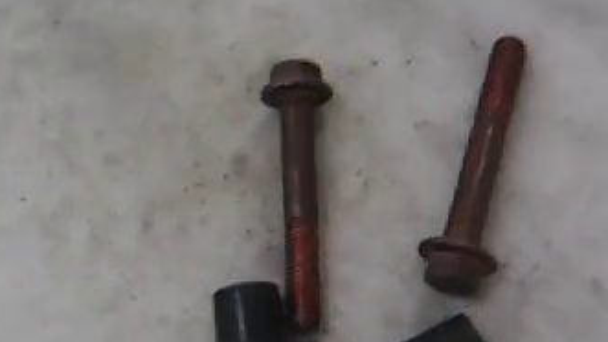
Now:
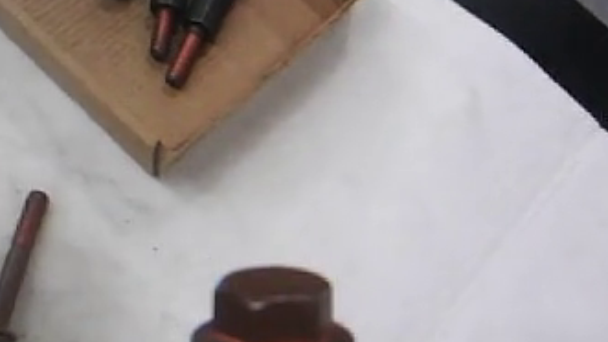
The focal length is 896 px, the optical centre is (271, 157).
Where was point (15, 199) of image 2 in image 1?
[472, 55]
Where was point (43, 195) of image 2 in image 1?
[517, 44]
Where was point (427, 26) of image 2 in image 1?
out of view
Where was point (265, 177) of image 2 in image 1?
out of view
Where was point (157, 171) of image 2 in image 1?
out of view
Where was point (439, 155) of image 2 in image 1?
out of view
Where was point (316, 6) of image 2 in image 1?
out of view
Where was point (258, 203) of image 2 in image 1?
out of view
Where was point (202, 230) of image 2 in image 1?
out of view
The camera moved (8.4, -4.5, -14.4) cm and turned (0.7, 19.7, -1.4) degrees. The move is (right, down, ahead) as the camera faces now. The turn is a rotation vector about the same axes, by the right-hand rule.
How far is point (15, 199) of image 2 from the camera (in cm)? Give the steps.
In image 1: (472, 55)
Lens distortion: small
Without the rotation = (472, 55) rotated by (-0.7, -19.7, 1.4) degrees = (162, 69)
Parallax in x = 162 - 15 = 147 px
Pixels from centre = 162 - 271 = -109 px
Depth = (focal length * move right - pixels from centre * move ahead) / parallax = (896 * 8.4 - (-109) * (-14.4)) / 147 = (7526.4 - 1569.6) / 147 = 5956.8 / 147 = 40.5 cm
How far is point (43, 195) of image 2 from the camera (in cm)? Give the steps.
In image 1: (517, 44)
Lens distortion: small
Without the rotation = (517, 44) rotated by (-0.7, -19.7, 1.4) degrees = (205, 61)
Parallax in x = 205 - 43 = 162 px
Pixels from centre = 205 - 271 = -66 px
Depth = (focal length * move right - pixels from centre * move ahead) / parallax = (896 * 8.4 - (-66) * (-14.4)) / 162 = (7526.4 - 950.4) / 162 = 6576 / 162 = 40.6 cm
